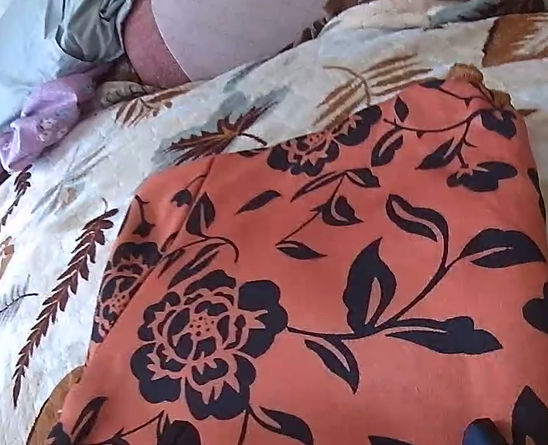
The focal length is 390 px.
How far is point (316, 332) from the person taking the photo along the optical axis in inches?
5.63

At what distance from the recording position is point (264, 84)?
0.395 metres

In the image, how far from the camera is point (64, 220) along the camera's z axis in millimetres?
425

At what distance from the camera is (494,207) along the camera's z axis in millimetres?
135

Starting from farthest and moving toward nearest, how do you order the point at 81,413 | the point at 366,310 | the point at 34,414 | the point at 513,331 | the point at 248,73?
the point at 248,73 > the point at 34,414 > the point at 81,413 > the point at 366,310 > the point at 513,331

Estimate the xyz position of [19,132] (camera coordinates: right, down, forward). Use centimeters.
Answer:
(-41.6, -17.3, 53.6)

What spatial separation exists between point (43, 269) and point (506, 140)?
448 millimetres

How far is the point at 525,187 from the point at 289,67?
1.027 ft

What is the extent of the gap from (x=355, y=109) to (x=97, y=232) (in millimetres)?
268

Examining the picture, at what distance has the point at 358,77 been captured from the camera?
327 mm

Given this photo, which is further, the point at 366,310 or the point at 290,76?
the point at 290,76

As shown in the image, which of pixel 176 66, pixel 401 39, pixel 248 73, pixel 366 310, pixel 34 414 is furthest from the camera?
pixel 176 66

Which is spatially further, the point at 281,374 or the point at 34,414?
the point at 34,414

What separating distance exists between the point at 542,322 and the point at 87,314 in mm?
322

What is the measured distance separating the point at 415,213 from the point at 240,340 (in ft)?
0.295

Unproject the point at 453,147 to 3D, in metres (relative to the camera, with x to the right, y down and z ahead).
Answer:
(0.081, -0.039, 0.168)

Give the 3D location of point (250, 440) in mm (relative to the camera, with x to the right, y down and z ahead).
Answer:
(-11, 79, 127)

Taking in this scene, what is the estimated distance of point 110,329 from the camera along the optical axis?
0.193 meters

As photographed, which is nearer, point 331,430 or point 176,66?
point 331,430

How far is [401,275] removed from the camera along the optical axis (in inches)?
5.53

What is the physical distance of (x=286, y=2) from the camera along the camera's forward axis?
1.414 ft

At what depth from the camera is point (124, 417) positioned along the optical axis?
160 millimetres

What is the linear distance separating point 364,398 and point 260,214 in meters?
0.113
